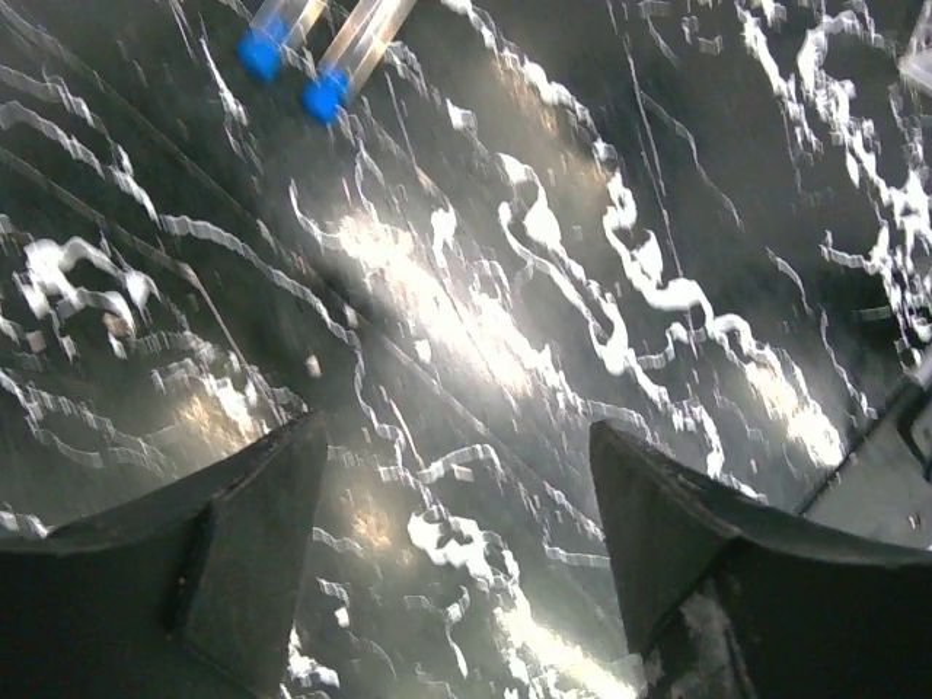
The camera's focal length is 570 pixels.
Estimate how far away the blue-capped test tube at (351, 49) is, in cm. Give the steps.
True size ≈ 1.8 cm
Opposite edges: (335, 39), (375, 65)
Apparent size = sqrt((375 - 335)^2 + (65 - 39)^2) = 48 px
Depth = focal length * true size / apparent size = 570 * 1.8 / 48 = 21.4 cm
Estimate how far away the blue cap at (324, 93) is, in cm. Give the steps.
True size ≈ 2.0 cm
Opposite edges: (314, 115), (337, 70)
Apparent size = sqrt((337 - 314)^2 + (115 - 70)^2) = 51 px
Depth = focal length * true size / apparent size = 570 * 2.0 / 51 = 22.4 cm
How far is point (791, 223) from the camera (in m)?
0.31
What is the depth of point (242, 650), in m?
0.09
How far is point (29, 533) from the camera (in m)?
0.23
